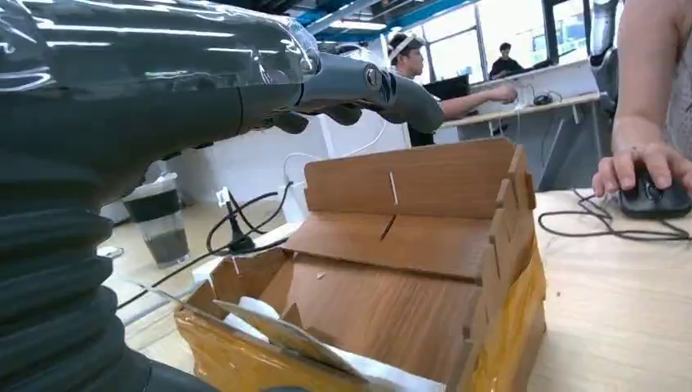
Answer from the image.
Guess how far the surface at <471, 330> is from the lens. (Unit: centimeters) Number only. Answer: 14.2
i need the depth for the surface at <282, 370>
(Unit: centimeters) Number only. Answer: 18.2
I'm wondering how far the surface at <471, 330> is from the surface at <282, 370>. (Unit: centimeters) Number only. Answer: 10.0
